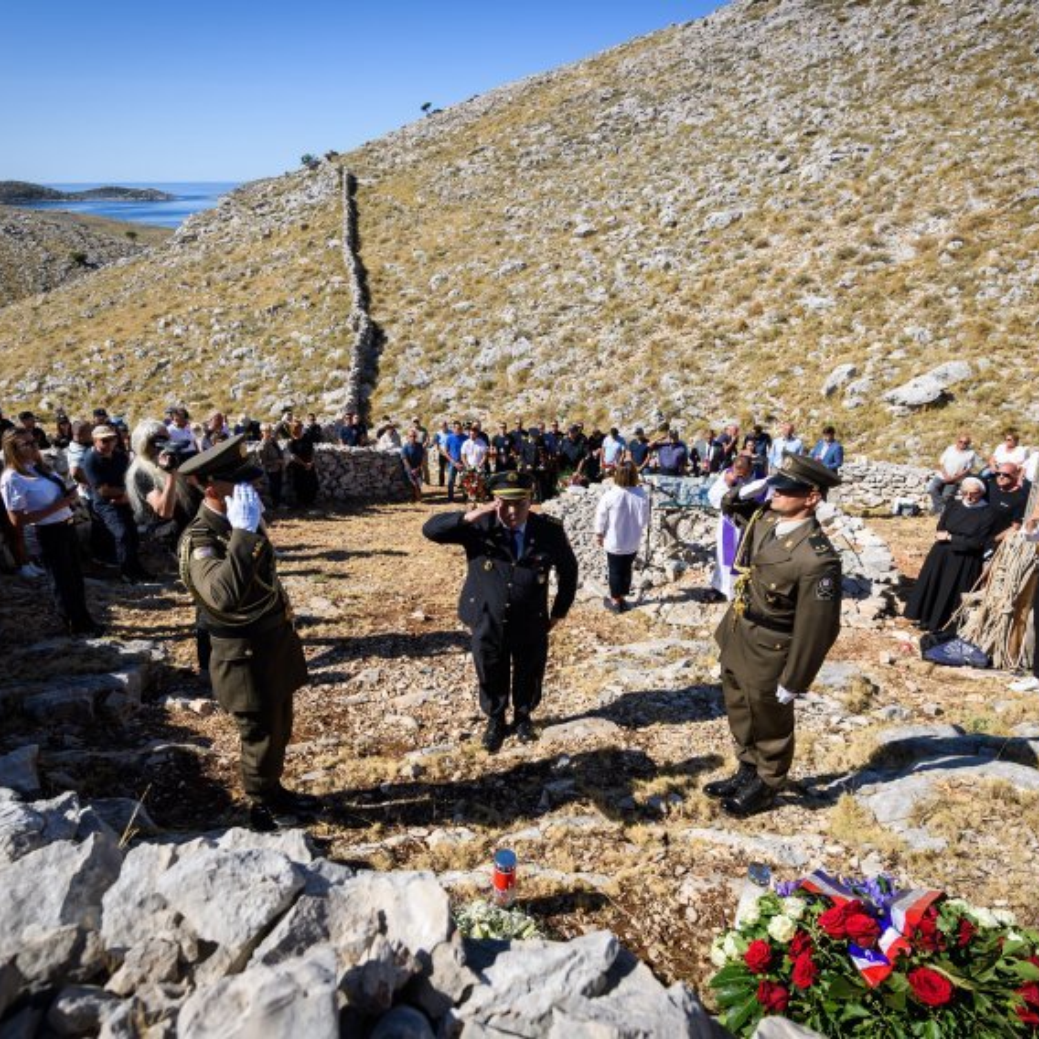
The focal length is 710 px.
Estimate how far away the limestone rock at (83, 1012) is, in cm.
224.6
